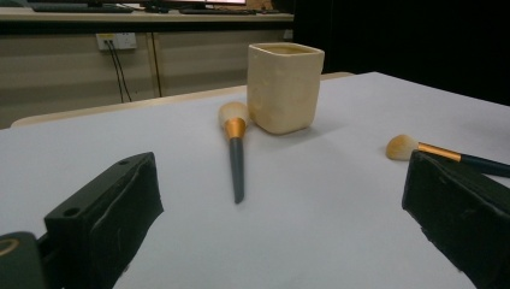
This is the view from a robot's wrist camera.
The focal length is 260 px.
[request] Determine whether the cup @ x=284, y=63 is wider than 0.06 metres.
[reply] yes
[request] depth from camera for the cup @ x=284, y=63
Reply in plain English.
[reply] I'd say 0.304 metres.
